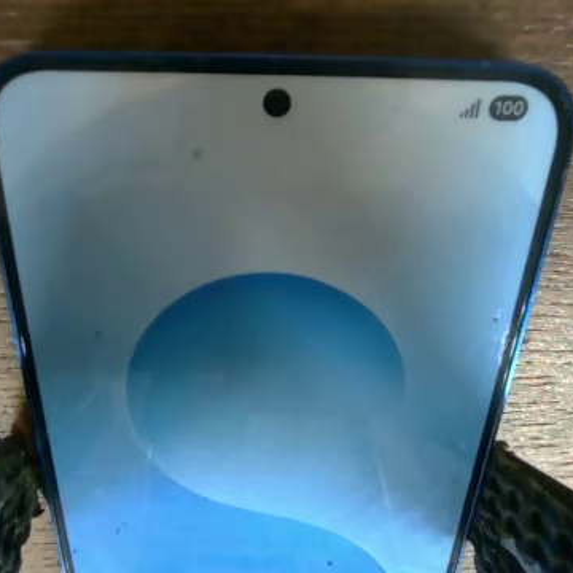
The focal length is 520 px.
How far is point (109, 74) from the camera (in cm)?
6.1
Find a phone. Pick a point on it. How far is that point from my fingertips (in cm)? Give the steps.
Where the fingertips would meet: at (257, 471), depth ~ 9.5 cm
Phone: at (272, 214), depth ~ 6.7 cm
Ahead = object depth - fingertip depth = 6.7 - 9.5 = -2.8 cm
Right of the fingertips ~ 0.2 cm
Down from the fingertips ~ -4.3 cm
Total distance = sqrt(ahead**2 + right**2 + down**2) = sqrt((-2.8)**2 + 0.2**2 + (-4.3)**2) = 5.1 cm
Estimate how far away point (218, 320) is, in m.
0.074
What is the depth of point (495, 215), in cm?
6.8
